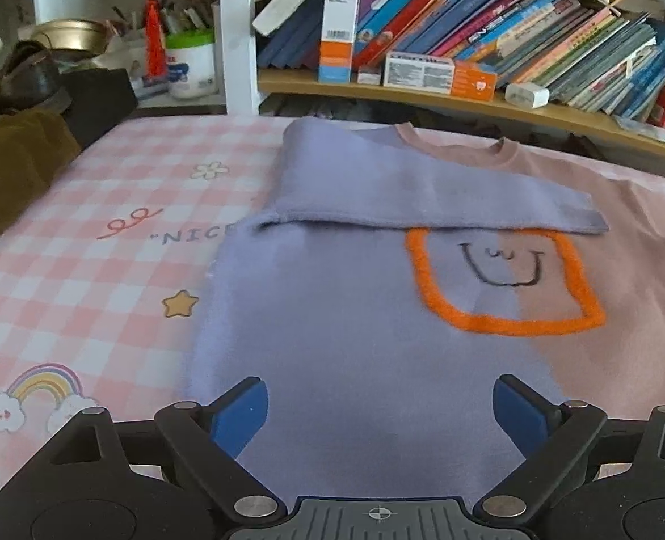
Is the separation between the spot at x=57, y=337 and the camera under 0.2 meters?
No.
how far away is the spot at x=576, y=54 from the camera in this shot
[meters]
Estimated at 0.475 meters.
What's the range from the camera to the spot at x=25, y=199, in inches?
14.0 inches from the camera.
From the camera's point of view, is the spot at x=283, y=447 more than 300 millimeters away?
No.
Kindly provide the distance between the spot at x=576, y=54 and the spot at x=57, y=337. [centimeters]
The distance is about 68.1 centimeters.
